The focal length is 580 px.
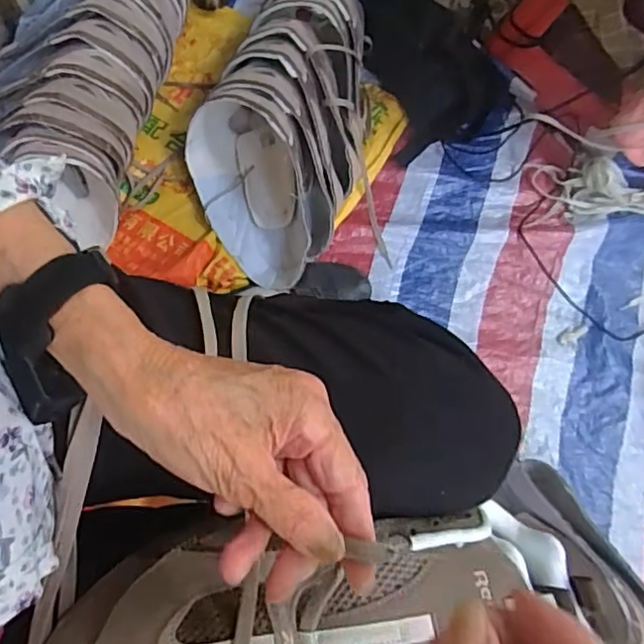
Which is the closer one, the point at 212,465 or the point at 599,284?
the point at 212,465

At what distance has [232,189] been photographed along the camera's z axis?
2.535ft

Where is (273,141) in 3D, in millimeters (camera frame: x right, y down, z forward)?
(-66, -248, 754)

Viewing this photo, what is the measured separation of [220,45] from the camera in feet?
2.782

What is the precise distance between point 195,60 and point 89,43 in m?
0.216

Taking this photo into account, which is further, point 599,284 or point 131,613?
point 599,284

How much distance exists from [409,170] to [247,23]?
355 millimetres

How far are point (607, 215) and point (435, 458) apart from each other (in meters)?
0.694

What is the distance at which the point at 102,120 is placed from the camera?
673 mm

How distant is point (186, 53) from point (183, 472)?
773 mm

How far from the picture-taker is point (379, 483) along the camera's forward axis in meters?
0.347

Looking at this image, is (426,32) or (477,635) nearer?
(477,635)

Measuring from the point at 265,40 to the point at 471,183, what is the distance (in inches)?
14.78

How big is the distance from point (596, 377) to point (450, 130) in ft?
1.312

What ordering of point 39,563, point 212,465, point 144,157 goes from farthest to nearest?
point 144,157
point 39,563
point 212,465

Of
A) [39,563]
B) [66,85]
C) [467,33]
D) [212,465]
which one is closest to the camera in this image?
[212,465]

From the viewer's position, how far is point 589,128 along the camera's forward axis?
83.1 centimetres

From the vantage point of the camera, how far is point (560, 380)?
0.854 m

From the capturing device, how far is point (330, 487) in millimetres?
282

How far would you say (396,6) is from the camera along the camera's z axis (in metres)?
0.857

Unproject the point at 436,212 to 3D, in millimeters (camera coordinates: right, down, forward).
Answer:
(163, -168, 862)

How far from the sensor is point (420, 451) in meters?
0.341

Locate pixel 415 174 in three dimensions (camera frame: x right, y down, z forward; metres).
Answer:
(0.136, -0.226, 0.867)
